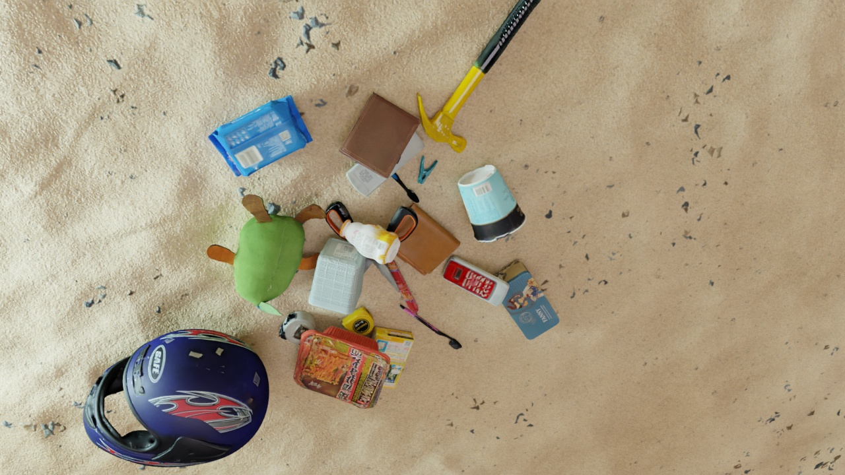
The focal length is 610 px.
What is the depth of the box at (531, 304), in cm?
130.4
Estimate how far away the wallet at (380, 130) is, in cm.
106.5
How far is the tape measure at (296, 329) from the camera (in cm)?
124.2
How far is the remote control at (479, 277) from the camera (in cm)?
123.9
